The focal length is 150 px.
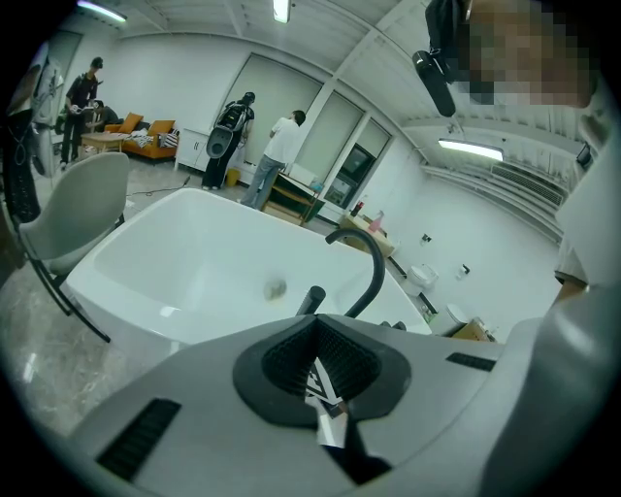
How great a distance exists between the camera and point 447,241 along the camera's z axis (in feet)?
8.091

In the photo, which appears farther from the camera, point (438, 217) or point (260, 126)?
point (438, 217)

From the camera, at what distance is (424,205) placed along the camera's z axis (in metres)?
3.128

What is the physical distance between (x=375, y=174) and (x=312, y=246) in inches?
117.97

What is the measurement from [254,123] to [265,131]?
0.259 m

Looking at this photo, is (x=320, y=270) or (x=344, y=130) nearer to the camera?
(x=320, y=270)

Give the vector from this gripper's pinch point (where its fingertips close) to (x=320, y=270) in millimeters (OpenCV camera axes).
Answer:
(55, 124, 963)

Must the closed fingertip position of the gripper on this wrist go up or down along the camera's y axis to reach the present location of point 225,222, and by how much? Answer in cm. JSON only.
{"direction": "up", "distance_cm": 19.0}

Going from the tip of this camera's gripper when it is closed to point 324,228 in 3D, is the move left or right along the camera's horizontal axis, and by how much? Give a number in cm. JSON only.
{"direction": "right", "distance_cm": 24.6}

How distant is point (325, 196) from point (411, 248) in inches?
96.90

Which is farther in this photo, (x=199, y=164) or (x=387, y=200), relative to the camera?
(x=387, y=200)

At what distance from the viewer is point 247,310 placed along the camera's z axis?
0.767 metres

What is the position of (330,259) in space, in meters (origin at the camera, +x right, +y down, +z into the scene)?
(0.133, 0.097, 1.064)

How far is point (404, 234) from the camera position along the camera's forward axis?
11.449 ft

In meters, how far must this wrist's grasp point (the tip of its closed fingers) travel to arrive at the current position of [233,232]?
0.844

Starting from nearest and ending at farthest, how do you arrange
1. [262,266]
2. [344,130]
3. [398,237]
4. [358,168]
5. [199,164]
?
[262,266]
[199,164]
[344,130]
[358,168]
[398,237]

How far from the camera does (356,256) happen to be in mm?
1129

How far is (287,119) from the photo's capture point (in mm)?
1490

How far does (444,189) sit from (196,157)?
5181mm

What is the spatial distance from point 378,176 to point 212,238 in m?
3.519

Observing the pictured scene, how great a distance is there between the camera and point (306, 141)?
2.581 meters

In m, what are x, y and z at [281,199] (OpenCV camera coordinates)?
(-0.483, -0.750, 2.247)

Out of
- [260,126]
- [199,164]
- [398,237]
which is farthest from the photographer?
[398,237]

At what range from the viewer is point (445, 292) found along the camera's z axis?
2.247 m

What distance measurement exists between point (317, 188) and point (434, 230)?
287.1 cm

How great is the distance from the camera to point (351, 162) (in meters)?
2.969

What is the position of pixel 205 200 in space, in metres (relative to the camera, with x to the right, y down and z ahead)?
(-0.594, -0.256, 0.690)
